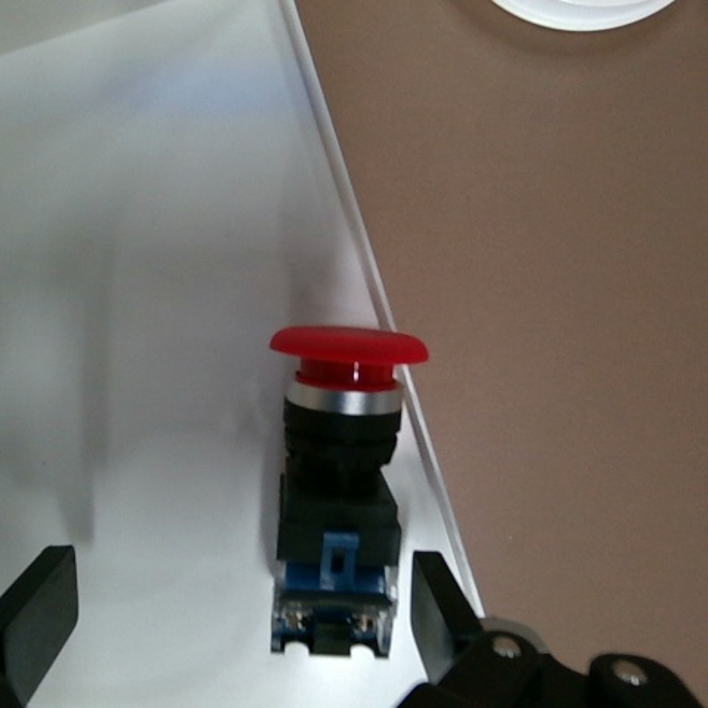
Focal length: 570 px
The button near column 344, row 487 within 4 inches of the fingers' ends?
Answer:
Yes
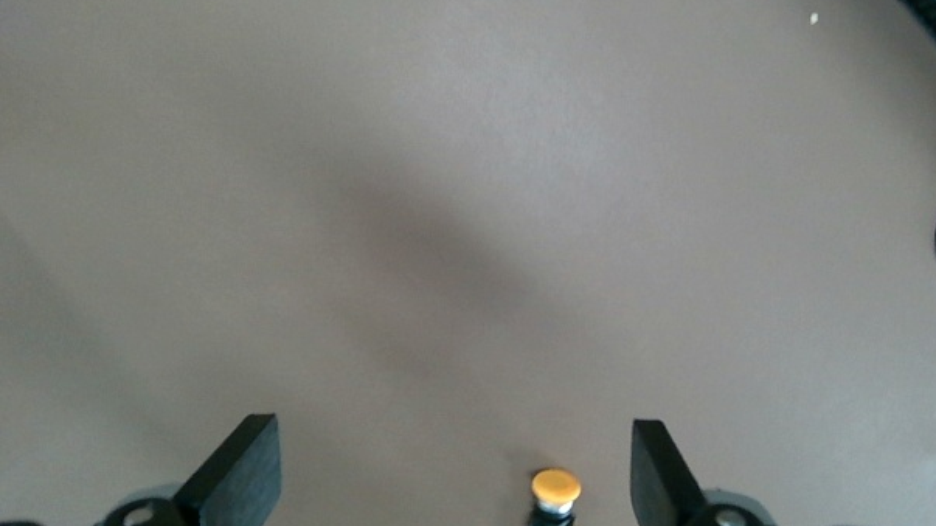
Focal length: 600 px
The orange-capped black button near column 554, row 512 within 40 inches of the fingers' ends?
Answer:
Yes
